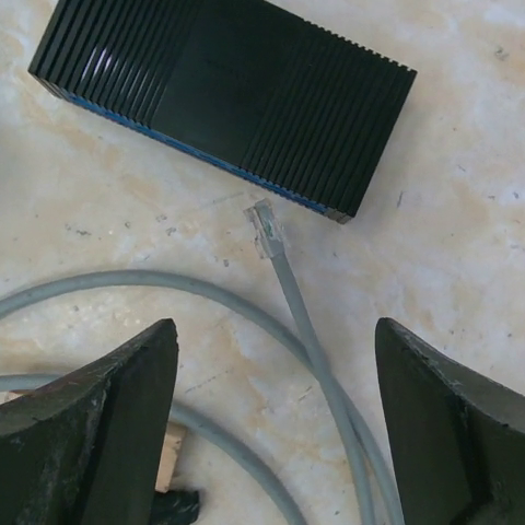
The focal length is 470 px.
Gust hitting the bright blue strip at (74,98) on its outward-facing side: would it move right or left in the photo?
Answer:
Right
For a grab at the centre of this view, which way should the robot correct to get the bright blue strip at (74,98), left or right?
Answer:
Left
